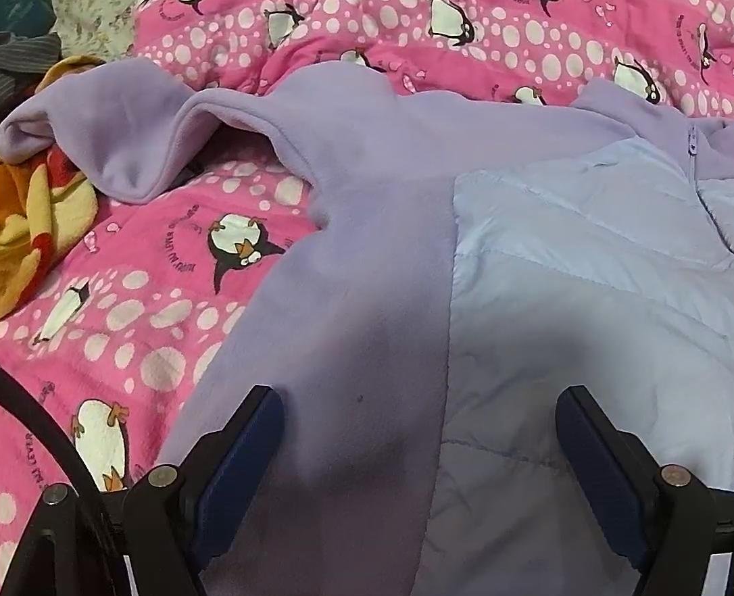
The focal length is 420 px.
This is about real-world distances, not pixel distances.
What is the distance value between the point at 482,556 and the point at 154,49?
495mm

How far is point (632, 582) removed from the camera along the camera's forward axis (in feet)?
0.249

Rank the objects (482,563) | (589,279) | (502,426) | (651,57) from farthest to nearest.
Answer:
(651,57)
(589,279)
(502,426)
(482,563)

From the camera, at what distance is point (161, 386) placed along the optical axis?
0.153 meters

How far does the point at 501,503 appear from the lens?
102mm

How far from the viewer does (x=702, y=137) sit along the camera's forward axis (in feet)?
0.865

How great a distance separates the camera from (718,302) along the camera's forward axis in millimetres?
132

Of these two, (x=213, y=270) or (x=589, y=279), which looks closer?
(x=589, y=279)

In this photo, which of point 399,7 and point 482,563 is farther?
point 399,7

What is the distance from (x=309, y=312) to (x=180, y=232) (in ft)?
0.371

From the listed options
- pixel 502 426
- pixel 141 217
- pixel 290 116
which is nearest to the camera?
pixel 502 426

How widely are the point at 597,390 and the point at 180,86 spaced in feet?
1.272

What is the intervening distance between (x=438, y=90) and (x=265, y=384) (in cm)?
28.7

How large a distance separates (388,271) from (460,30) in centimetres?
28.4

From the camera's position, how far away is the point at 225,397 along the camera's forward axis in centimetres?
13.5

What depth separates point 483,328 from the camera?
0.452ft

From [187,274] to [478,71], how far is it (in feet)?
0.961

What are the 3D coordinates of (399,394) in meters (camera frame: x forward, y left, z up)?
(0.129, -0.010, -0.031)

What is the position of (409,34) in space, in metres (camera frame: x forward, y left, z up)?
(0.325, -0.033, 0.241)

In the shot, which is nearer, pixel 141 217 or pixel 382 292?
pixel 382 292

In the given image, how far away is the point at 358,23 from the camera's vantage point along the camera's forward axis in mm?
328

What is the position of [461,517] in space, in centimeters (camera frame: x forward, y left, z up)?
(10.2, -2.4, -6.1)

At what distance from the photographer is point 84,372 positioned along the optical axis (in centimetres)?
15.0
